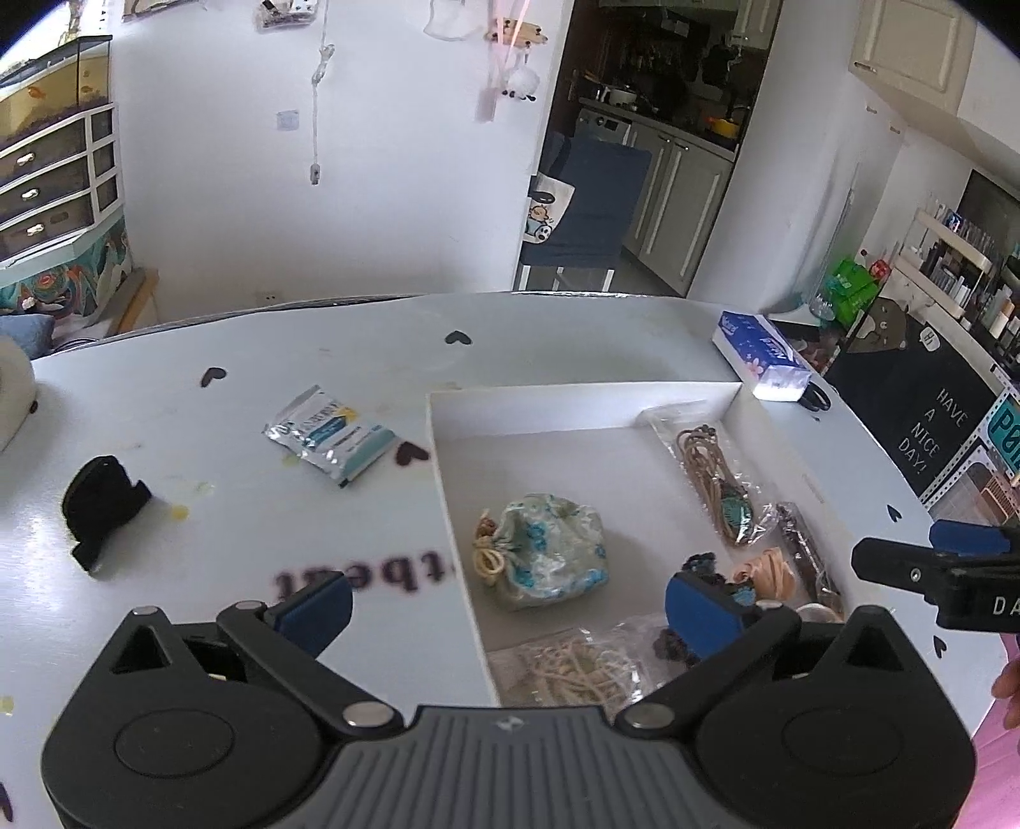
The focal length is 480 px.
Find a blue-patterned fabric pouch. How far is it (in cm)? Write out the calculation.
Position in the image: (543, 553)
Edge pixels: (474, 558), (603, 540)
Size in pixels = sqrt((603 - 474)**2 + (558 - 540)**2) = 130 px
Real size ~ 8.1 cm
Depth = focal length * real size / size in pixels = 480 * 8.1 / 130 = 29.9 cm
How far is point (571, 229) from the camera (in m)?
1.38
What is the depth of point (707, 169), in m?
1.74
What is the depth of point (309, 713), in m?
0.06
